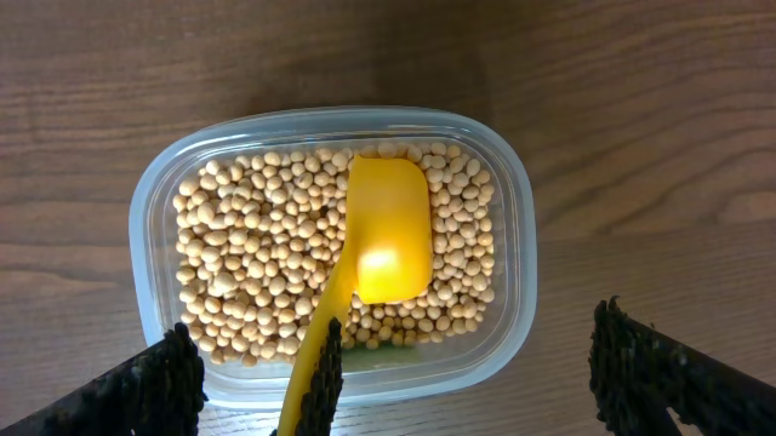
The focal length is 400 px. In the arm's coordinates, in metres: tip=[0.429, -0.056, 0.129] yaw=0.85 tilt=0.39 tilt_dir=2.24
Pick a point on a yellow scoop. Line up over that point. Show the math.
Yellow scoop: pixel (383, 264)
Spot straight below the gripper: (373, 296)
Error right in the picture ≈ 0.003 m
Error up in the picture ≈ 0.013 m
Picture right, in the arm's axes = (cos(yaw), sin(yaw)) = (cos(0.85), sin(0.85)) = (0.660, 0.751)
Picture up, in the arm's axes = (-sin(yaw), cos(yaw)) = (-0.751, 0.660)
Move = error right × picture right + error up × picture up = 0.003 × (0.660, 0.751) + 0.013 × (-0.751, 0.660) = (-0.008, 0.011) m
Target = tip + move = (0.429, -0.056) + (-0.008, 0.011) = (0.421, -0.045) m
Distance to move = √((-0.008)² + 0.011²) = 0.014 m
Lined up before moving (within 0.02 m)? 0.014 < 0.02, so yes
